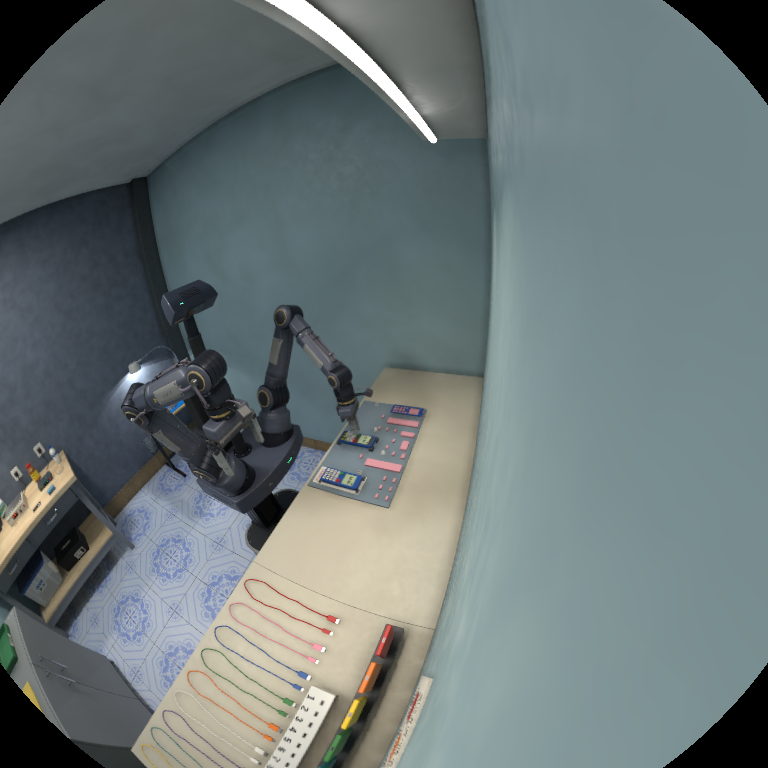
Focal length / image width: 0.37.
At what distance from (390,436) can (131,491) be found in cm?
251.5

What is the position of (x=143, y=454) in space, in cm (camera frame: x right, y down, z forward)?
(-219.9, 64.4, 191.0)

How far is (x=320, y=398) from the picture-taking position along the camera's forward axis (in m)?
1.936

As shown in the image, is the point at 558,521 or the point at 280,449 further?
the point at 280,449

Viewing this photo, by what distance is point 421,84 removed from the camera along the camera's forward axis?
31.2 centimetres

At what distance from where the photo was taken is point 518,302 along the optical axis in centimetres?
14.5

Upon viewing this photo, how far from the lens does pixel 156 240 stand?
1688 millimetres

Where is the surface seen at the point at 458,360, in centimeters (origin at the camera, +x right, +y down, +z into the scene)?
(38.4, -12.1, 143.8)

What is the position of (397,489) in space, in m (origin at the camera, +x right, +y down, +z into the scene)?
(0.044, 0.346, 0.895)

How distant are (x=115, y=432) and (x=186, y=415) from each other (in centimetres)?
81.7

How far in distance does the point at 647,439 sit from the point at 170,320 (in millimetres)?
958

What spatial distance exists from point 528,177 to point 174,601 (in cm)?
223.0

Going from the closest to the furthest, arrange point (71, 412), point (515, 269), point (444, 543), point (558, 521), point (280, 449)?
point (558, 521) → point (515, 269) → point (444, 543) → point (280, 449) → point (71, 412)

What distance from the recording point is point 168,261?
176.3cm

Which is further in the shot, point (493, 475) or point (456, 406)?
point (456, 406)

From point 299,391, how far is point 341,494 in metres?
1.224

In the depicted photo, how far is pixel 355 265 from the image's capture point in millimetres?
1346

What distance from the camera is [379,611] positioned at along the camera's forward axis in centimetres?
55.5

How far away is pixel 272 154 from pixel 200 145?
2.319 feet

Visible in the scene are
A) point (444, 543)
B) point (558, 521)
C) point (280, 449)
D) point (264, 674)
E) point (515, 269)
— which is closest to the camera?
point (558, 521)

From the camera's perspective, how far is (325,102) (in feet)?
2.911

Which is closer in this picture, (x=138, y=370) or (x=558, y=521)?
(x=558, y=521)

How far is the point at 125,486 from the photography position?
168.6cm
